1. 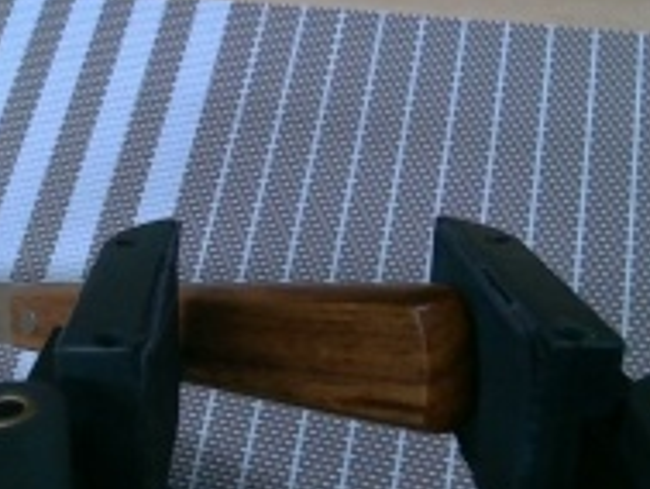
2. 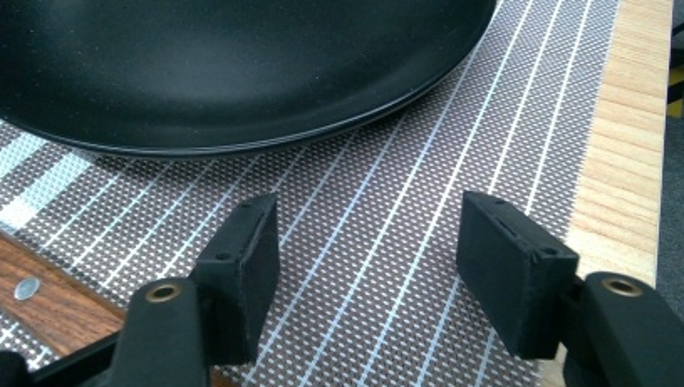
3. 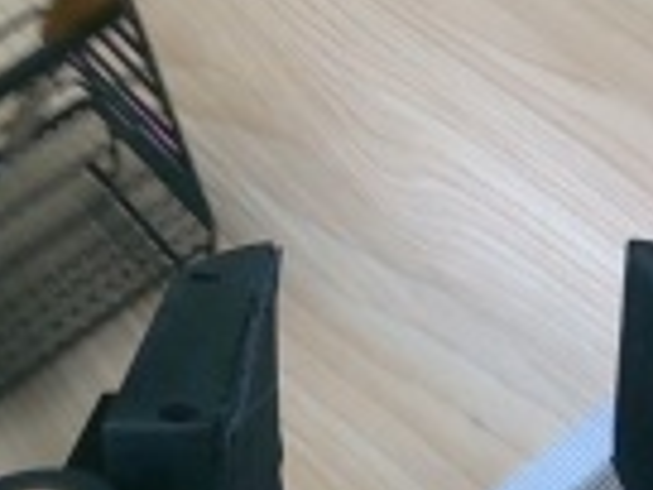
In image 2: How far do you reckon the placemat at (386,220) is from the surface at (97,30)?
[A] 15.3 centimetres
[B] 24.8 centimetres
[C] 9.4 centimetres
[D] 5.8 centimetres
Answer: [A]
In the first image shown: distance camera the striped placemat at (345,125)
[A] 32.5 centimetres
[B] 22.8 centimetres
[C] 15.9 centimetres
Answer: [B]
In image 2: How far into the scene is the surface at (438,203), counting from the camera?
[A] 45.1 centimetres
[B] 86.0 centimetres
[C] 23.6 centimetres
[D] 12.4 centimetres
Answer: [D]
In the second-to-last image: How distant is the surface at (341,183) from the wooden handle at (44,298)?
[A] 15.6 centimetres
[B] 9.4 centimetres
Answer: [B]
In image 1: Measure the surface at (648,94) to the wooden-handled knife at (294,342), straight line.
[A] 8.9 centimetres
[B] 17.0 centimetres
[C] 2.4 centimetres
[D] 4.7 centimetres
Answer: [B]
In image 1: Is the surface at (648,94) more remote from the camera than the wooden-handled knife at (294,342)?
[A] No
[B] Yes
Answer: [B]
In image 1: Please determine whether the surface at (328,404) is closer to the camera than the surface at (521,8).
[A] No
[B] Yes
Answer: [B]
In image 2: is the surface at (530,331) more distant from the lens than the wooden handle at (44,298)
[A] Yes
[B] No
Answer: [B]
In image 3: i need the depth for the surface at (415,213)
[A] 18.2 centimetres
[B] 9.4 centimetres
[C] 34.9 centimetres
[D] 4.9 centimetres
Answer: [C]
